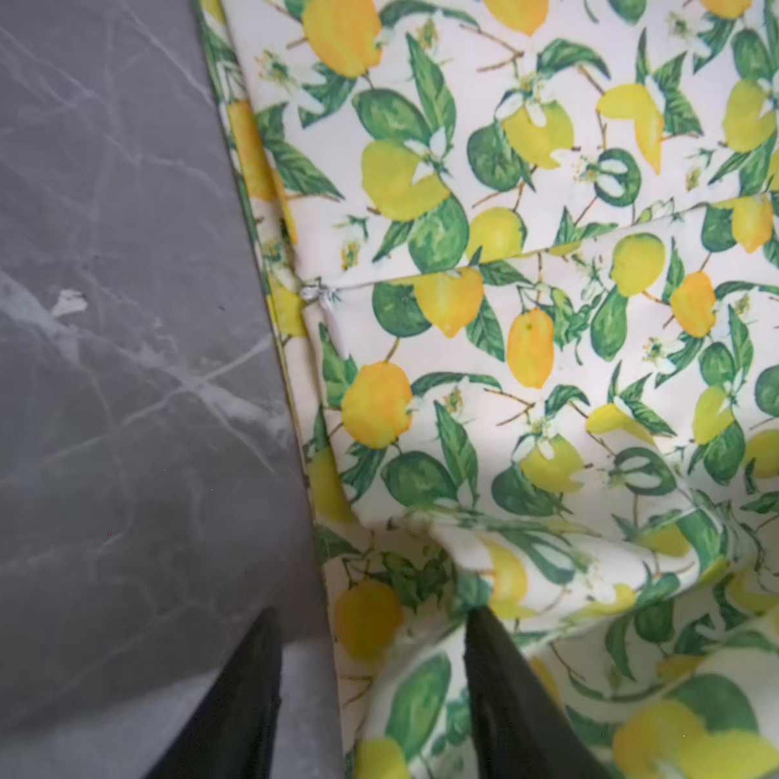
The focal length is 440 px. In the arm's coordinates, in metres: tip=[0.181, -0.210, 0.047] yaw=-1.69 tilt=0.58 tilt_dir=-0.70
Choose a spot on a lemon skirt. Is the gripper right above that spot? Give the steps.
Lemon skirt: pixel (612, 338)
Spot straight below the gripper: (334, 571)
Error right in the image ≈ 0.094 m
Error up in the image ≈ 0.065 m
Image right, in the arm's axes = (cos(yaw), sin(yaw)) = (cos(-1.69), sin(-1.69)) = (-0.119, -0.993)
Image up, in the arm's axes = (-sin(yaw), cos(yaw)) = (0.993, -0.119)
Move = error right · image right + error up · image up = 0.094 · (-0.119, -0.993) + 0.065 · (0.993, -0.119) = (0.053, -0.101) m
Goal = tip + move = (0.181, -0.210) + (0.053, -0.101) = (0.234, -0.311) m
Distance to move = √(0.053² + (-0.101)²) = 0.114 m
Lined up (within 0.02 m)? 0.114 ≥ 0.02, so no
